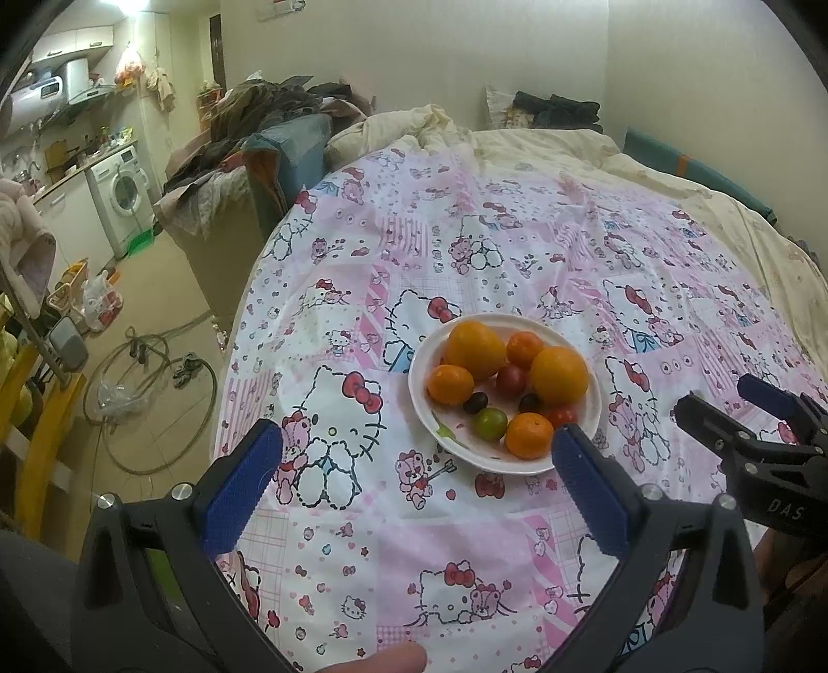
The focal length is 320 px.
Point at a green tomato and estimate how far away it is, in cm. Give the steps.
Location: (490, 423)
Endpoints: (481, 438), (499, 409)
Size in the image = √((499 - 481)² + (438 - 409)²) = 34 px
True size ≈ 3.1 cm
Distance from the camera = focal length × true size / size in the image = 320 × 3.1 / 34 = 29.2 cm
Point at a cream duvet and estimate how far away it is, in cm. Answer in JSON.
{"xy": [570, 150], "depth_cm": 106.7}
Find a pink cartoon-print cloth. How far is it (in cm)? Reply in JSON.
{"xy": [414, 559], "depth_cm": 19.2}
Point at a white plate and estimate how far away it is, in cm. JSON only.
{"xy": [440, 440], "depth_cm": 25.1}
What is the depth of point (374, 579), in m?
0.176
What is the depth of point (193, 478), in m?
0.654
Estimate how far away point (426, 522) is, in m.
0.216
